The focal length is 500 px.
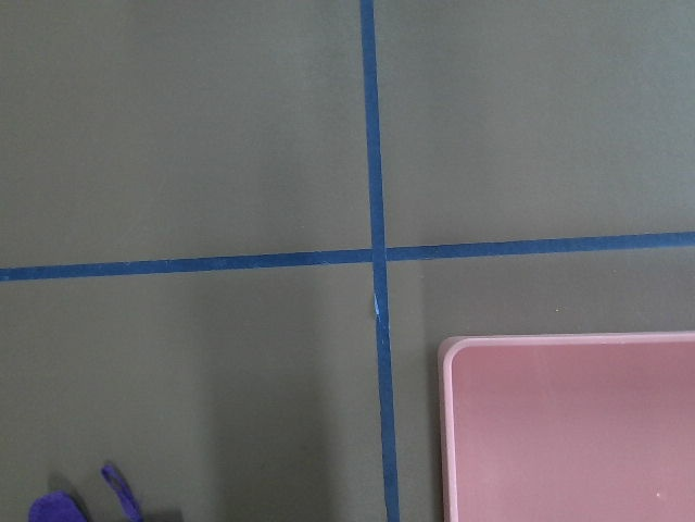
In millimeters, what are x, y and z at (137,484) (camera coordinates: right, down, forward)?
(-159, 169, 376)

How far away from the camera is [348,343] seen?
373 millimetres

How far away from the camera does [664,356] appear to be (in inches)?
14.09

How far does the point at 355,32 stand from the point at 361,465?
32.5cm

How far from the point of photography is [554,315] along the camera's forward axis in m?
0.366

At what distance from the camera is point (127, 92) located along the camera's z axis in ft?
1.279

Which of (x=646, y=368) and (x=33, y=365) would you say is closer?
(x=646, y=368)

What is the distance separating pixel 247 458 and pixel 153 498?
7.7cm

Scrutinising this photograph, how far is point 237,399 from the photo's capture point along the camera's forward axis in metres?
0.375

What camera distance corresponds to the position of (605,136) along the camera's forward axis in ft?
1.216

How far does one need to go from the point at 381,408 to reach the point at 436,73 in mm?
253

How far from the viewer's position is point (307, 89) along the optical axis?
0.383 m

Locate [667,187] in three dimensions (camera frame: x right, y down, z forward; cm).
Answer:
(23.3, -5.3, 36.7)

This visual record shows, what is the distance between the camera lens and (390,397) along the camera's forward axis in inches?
14.55

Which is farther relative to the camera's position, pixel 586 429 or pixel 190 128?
pixel 190 128

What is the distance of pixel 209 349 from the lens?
37.8 cm

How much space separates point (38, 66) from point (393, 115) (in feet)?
0.926

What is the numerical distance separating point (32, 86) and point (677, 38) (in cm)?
49.5

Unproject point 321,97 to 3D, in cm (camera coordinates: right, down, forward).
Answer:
(-2.0, -12.3, 38.2)

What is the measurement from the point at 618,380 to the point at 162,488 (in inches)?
13.52
